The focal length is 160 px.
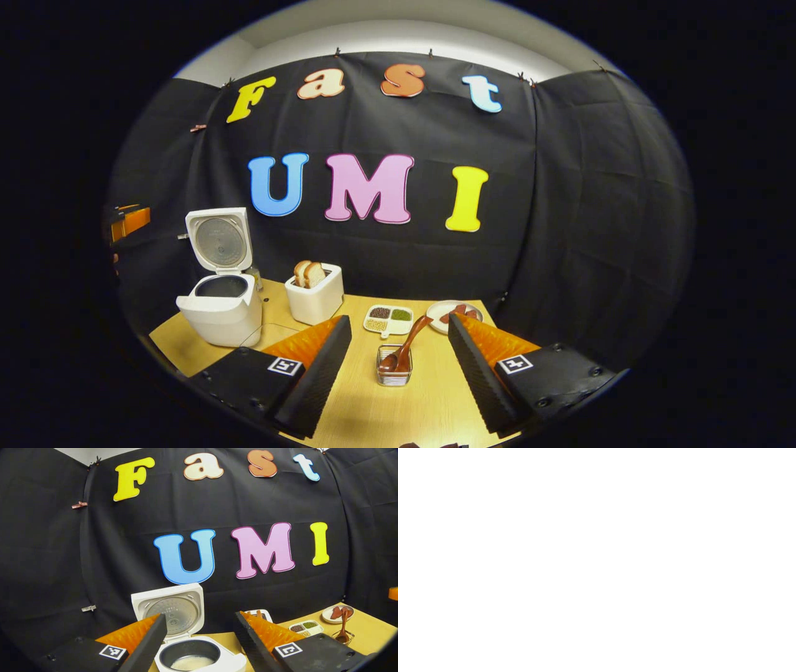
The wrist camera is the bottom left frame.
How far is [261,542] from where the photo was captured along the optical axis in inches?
30.54

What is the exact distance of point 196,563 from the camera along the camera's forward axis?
2.684 feet

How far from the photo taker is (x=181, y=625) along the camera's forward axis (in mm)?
523

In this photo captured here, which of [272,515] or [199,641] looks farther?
[272,515]

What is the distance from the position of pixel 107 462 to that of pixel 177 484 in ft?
2.173

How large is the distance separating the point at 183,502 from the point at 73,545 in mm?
750

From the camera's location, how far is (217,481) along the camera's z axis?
2.551 feet

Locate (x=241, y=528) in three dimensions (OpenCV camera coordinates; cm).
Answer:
(22.5, -18.6, 77.8)

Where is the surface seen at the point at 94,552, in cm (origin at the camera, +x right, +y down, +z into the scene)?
(-66.9, -3.7, 82.8)

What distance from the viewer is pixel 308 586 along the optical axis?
2.521 feet

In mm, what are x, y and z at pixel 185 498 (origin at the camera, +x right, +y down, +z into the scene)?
(-77, -389, 795)

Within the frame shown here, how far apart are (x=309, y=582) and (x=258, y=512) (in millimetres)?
586

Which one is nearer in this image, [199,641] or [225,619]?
[199,641]

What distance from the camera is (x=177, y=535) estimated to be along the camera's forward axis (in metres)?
0.811

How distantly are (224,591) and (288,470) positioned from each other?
957mm

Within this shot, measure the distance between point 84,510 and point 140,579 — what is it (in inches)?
26.86

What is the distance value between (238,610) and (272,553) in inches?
15.75

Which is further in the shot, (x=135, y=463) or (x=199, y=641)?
(x=135, y=463)

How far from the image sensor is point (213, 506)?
2.598 ft

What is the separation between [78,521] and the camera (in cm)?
76.3

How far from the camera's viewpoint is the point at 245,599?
808 mm
